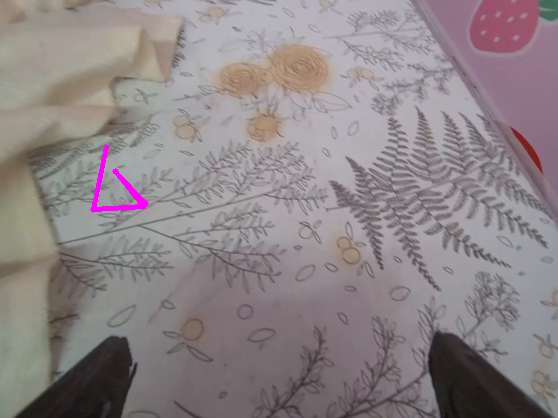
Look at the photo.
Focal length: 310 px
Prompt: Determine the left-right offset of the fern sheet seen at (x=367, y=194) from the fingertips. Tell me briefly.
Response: Maybe 4.7 cm right.

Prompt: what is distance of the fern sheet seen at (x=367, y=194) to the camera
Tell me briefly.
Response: Approximately 17.0 cm.

